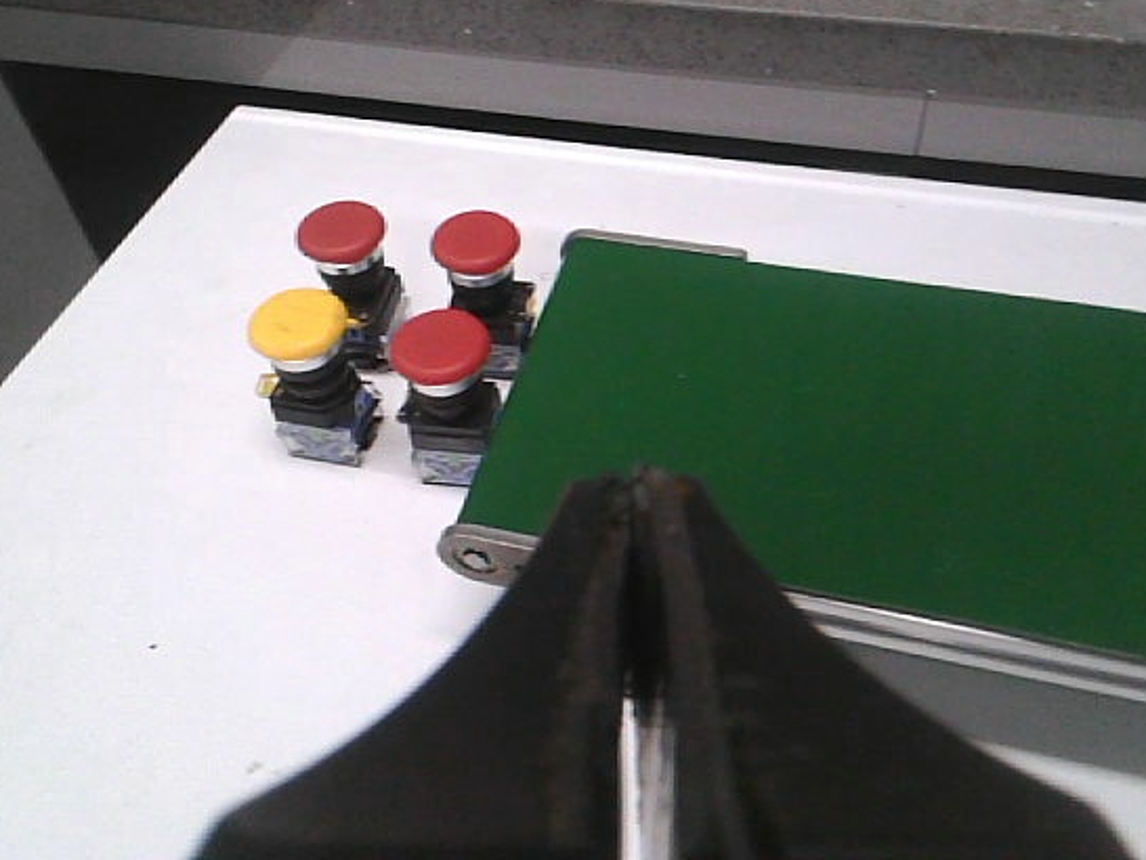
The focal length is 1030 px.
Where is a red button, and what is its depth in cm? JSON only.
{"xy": [341, 231], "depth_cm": 44.0}
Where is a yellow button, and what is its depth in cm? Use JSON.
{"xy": [299, 324], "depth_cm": 40.0}
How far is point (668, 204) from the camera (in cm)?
56.3
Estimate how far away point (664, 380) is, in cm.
38.4
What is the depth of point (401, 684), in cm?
37.4
